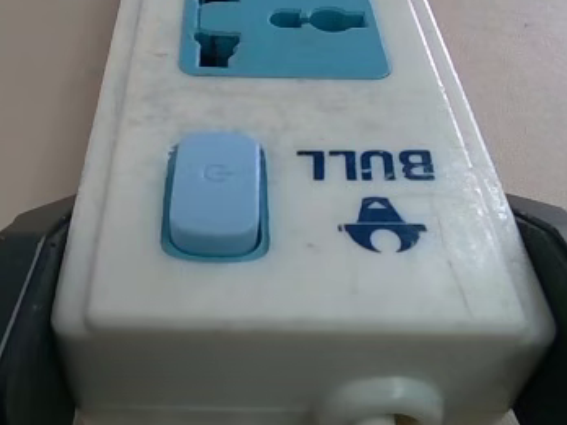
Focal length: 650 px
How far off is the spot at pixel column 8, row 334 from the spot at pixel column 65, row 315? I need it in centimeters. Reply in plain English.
It comes to 0.8 centimeters.

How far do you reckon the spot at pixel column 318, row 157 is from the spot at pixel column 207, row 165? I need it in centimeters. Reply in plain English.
About 1.6 centimeters, straight-line.

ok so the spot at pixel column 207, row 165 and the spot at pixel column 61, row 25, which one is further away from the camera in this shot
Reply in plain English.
The spot at pixel column 61, row 25 is more distant.

